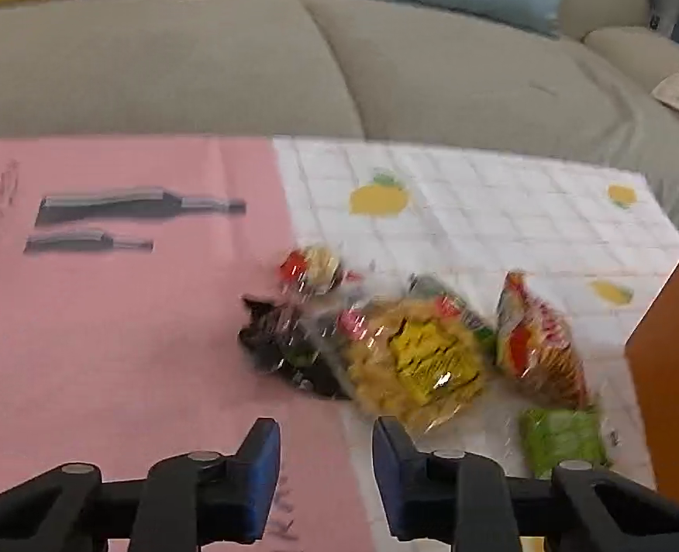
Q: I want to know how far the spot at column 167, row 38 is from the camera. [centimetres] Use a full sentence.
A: The z-distance from the camera to the spot at column 167, row 38 is 70.4 centimetres.
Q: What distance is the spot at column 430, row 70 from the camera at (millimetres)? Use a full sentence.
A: The distance between the lens and the spot at column 430, row 70 is 789 millimetres.
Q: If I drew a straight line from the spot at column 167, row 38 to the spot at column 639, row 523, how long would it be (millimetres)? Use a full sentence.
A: Taking depth into account, the spot at column 167, row 38 and the spot at column 639, row 523 are 773 millimetres apart.
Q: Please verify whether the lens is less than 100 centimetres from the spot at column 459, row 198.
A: yes
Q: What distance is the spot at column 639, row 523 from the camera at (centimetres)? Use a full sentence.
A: Measured from the camera, the spot at column 639, row 523 is 7.9 centimetres away.
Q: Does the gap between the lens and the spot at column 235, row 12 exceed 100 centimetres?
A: no
